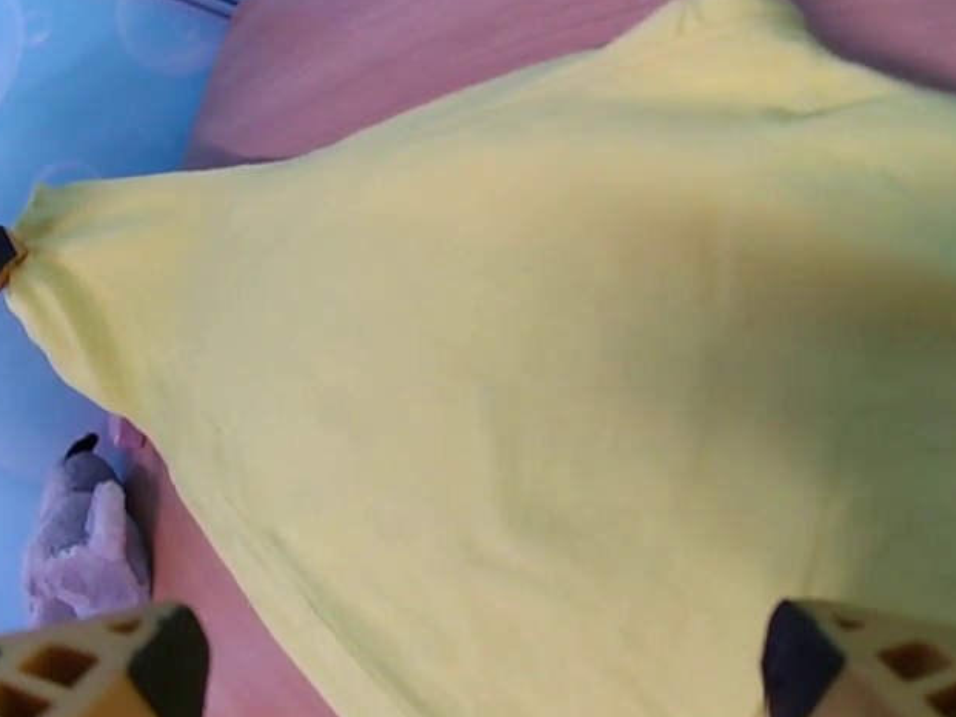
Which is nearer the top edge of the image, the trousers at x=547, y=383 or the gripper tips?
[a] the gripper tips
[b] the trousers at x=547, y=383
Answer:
b
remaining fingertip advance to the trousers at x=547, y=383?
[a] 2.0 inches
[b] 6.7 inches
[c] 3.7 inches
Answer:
c
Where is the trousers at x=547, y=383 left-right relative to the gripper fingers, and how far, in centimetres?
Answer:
1.3 centimetres right
